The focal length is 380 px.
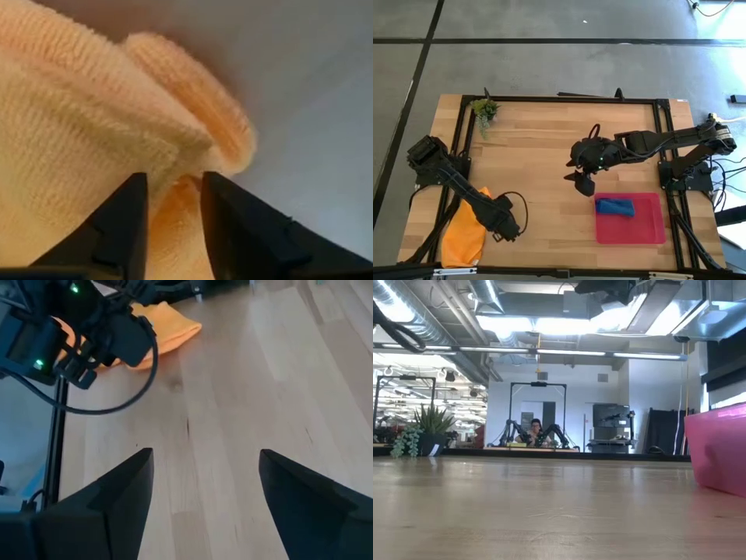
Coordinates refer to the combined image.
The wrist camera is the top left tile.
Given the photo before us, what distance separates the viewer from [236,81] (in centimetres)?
12.9

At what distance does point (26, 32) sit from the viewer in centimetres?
10.5

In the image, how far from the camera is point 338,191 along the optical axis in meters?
0.152

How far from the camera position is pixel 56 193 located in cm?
12.3

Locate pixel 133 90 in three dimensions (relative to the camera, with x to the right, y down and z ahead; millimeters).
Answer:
(-16, -15, 110)

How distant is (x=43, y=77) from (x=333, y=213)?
0.122m

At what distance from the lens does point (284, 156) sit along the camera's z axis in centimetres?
14.4

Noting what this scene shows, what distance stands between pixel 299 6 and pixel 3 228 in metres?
0.127

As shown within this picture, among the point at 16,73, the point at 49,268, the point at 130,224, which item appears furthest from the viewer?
the point at 16,73

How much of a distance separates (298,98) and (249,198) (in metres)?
0.055

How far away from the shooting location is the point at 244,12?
4.52 inches

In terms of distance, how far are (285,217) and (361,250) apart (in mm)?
110

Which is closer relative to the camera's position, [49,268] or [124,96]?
[49,268]

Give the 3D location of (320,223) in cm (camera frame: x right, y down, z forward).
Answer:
(5.3, 3.4, 16.2)

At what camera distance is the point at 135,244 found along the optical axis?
6.9 centimetres

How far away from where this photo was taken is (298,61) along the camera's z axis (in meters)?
0.123

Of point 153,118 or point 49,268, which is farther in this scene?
point 153,118

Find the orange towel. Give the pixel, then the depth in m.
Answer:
[170,171], 0.116 m
